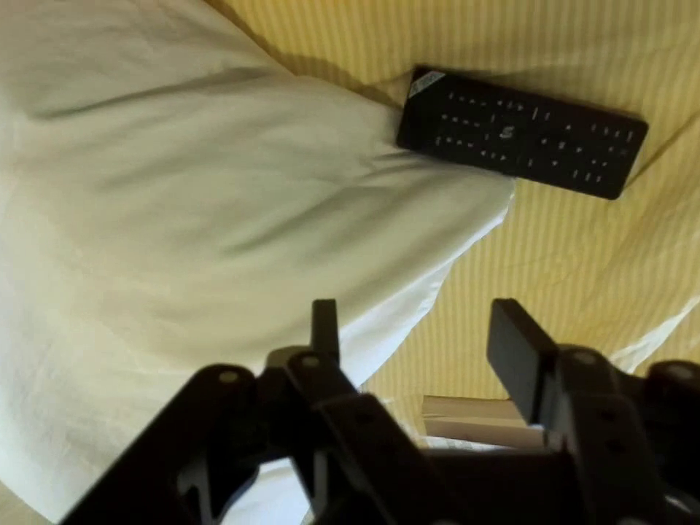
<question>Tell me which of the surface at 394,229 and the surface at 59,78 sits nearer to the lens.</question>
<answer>The surface at 59,78, by the look of it.</answer>
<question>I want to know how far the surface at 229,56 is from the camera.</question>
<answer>33.4 centimetres, roughly.</answer>
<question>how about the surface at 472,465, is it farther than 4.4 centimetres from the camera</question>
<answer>yes</answer>
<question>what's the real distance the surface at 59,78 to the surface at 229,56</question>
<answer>About 10.0 centimetres apart.</answer>
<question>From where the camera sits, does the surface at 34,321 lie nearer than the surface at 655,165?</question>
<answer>yes</answer>
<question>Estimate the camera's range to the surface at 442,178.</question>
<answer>Roughly 36.8 centimetres from the viewpoint.</answer>
